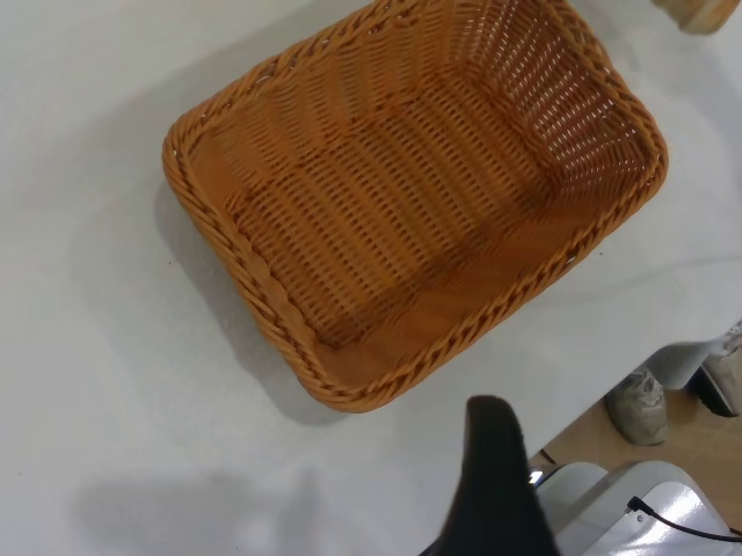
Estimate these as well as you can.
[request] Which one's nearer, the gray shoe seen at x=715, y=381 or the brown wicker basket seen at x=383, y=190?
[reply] the brown wicker basket
